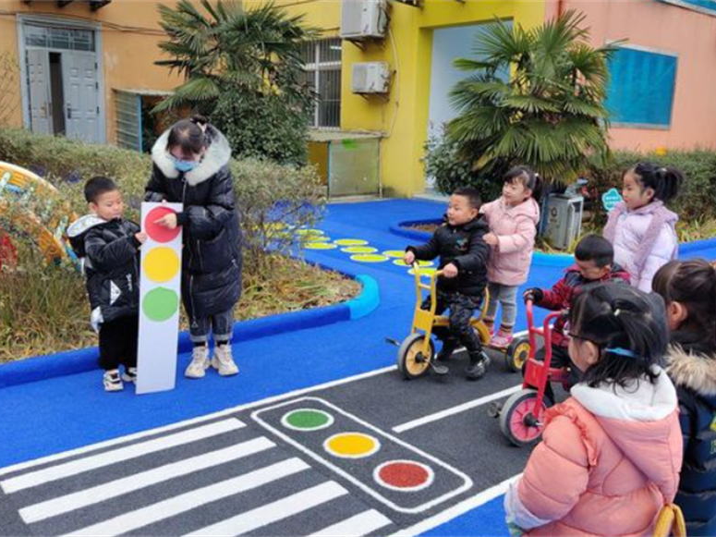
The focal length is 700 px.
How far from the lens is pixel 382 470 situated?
3.46 meters

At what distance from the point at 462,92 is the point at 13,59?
9.98 metres

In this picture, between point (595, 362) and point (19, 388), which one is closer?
point (595, 362)

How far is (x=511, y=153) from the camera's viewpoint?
341 inches

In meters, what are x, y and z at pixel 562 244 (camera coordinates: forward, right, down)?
(9.25, 2.71, -0.32)

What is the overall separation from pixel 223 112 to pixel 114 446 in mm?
8643

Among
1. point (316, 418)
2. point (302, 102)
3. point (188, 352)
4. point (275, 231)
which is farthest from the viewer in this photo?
point (302, 102)

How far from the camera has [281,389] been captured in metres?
4.49

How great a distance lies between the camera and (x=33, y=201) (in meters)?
5.03

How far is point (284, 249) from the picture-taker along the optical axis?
660 centimetres

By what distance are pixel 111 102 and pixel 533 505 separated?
16.6 meters

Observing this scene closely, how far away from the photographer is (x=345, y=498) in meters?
3.21

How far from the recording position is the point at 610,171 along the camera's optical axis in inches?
387

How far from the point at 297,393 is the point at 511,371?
4.94 feet

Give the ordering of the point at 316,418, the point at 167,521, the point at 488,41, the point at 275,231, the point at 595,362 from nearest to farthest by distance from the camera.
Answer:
the point at 595,362 < the point at 167,521 < the point at 316,418 < the point at 275,231 < the point at 488,41

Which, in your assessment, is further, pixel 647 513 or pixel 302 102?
pixel 302 102

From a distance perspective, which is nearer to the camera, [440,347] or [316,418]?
[316,418]

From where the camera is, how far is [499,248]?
454 centimetres

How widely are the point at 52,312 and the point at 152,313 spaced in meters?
1.05

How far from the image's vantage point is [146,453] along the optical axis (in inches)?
142

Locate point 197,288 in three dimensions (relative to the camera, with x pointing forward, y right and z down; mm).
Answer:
(4422, -1001, 127)

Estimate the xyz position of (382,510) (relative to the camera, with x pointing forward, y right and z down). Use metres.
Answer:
(3.12, 0.11, 1.07)

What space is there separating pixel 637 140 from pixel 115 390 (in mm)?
11509
